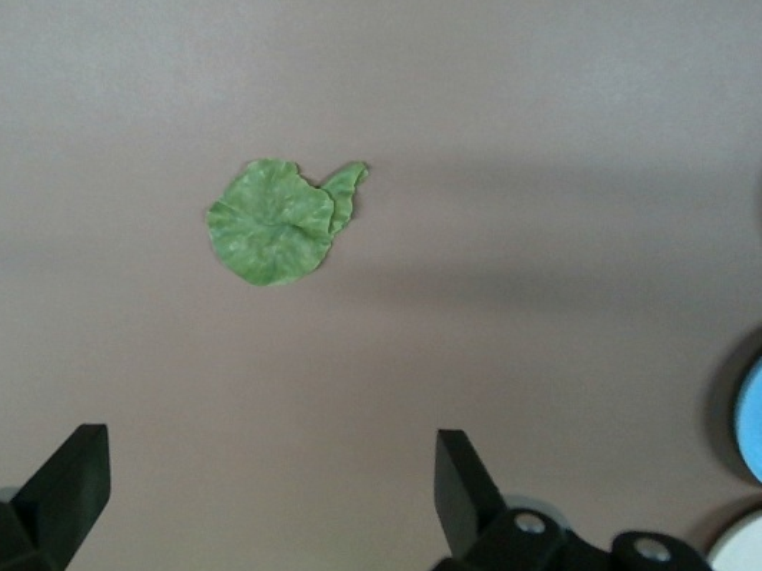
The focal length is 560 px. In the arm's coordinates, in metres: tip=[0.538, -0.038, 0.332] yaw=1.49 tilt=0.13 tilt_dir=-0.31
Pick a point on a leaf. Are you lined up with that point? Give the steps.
Leaf: pixel (343, 182)
Where the gripper would land: (307, 235)
Offset right in the image ≈ 0.031 m
Offset up in the image ≈ 0.046 m
Image right, in the arm's axes = (cos(yaw), sin(yaw)) = (cos(1.49), sin(1.49)) = (0.081, 0.997)
Image up, in the arm's axes = (-sin(yaw), cos(yaw)) = (-0.997, 0.081)
Move = offset right × image right + offset up × image up = 0.031 × (0.081, 0.997) + 0.046 × (-0.997, 0.081) = (-0.043, 0.035) m
Target = tip + move = (0.538, -0.038) + (-0.043, 0.035) = (0.495, -0.003) m
Length of the move = √((-0.043)² + 0.035²) = 0.055 m
Lined up (within 0.02 m)? 0.055 ≥ 0.02, so no
